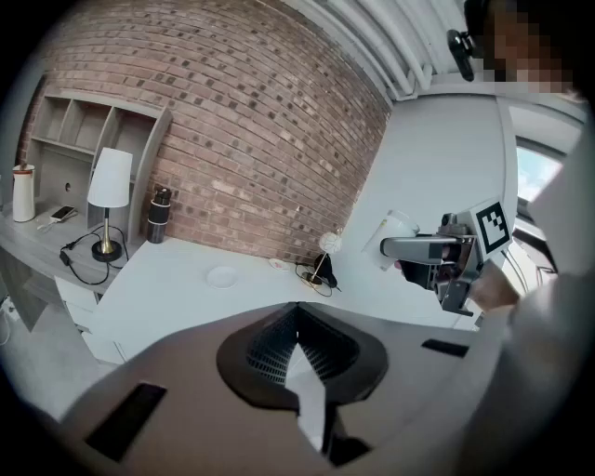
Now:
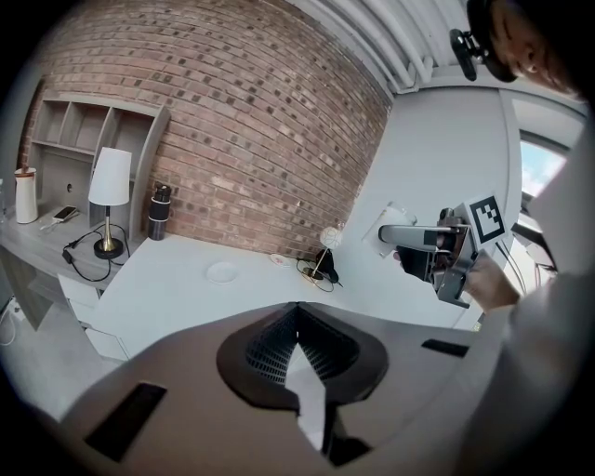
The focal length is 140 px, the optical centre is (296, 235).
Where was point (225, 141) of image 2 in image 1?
[226, 145]
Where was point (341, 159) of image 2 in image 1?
[340, 165]
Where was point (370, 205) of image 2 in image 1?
[368, 211]
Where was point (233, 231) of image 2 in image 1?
[233, 235]
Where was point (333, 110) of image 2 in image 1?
[333, 116]
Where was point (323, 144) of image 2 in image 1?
[323, 150]
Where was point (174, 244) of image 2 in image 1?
[173, 248]
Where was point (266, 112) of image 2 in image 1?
[268, 117]
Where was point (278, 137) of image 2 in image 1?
[279, 142]
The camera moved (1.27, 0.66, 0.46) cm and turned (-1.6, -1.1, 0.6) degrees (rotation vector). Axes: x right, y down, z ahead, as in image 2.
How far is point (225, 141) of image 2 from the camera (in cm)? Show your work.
Same point in image 1: (226, 145)
Lens distortion: too large to triangulate
Depth ≈ 58.6 cm
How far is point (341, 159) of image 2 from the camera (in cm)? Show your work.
Same point in image 1: (340, 165)
Lens distortion: too large to triangulate
Depth ≈ 94.9 cm
